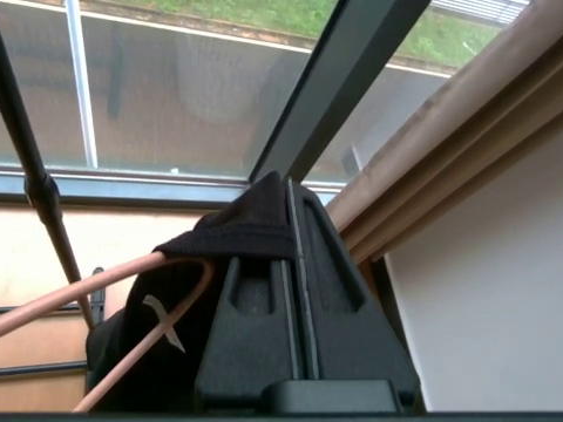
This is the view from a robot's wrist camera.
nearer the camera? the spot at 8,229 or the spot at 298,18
the spot at 298,18

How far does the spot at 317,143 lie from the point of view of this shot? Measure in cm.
96.6 cm

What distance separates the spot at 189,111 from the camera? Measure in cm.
106.9 cm

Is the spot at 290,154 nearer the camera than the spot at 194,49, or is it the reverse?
the spot at 194,49

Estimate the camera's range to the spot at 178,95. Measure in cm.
100.3 cm

